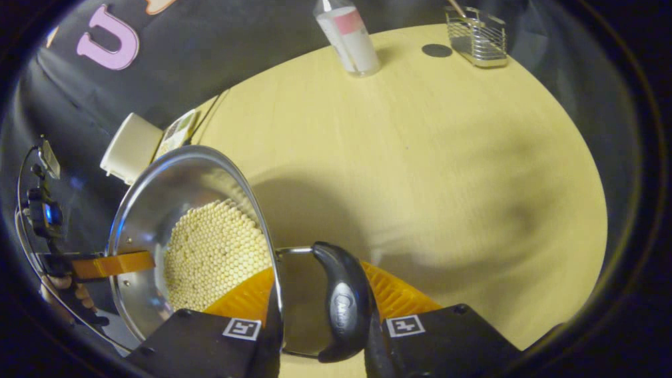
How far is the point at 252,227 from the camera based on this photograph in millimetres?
207

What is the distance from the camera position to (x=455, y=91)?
23.9cm

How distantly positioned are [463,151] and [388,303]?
202 mm

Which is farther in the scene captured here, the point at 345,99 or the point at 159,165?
the point at 345,99

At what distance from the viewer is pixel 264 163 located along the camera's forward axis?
312 mm

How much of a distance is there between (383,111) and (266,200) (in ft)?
0.699

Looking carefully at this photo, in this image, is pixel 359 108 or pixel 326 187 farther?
pixel 359 108

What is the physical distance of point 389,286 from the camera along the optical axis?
4.11 inches

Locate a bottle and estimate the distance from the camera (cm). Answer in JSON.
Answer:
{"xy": [347, 31], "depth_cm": 22.1}

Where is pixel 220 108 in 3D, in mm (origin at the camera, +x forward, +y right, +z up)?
(454, -293, 232)

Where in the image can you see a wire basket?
[477, 37]

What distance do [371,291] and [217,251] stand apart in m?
0.189

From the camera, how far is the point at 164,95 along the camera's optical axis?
0.437m

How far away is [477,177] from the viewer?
19.3 centimetres

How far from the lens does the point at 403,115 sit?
25.5 cm

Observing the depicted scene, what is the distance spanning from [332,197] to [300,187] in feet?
0.158

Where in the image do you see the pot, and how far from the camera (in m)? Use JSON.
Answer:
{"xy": [158, 211], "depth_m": 0.217}

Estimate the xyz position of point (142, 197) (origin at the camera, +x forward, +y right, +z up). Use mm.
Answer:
(197, -255, -19)

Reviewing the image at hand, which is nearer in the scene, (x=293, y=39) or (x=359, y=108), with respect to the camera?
(x=359, y=108)

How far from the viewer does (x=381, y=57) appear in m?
0.319
